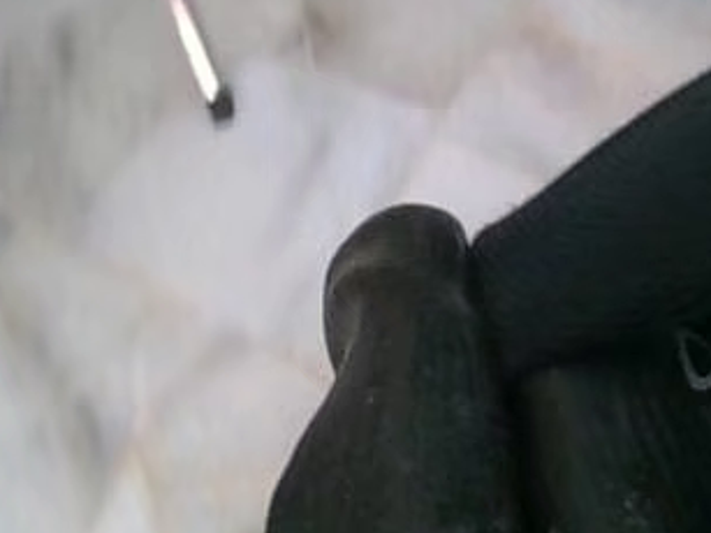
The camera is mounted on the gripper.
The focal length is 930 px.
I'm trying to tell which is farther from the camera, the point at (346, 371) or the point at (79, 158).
The point at (79, 158).
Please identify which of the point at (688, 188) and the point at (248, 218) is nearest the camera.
The point at (688, 188).
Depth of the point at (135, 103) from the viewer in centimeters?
102 cm.
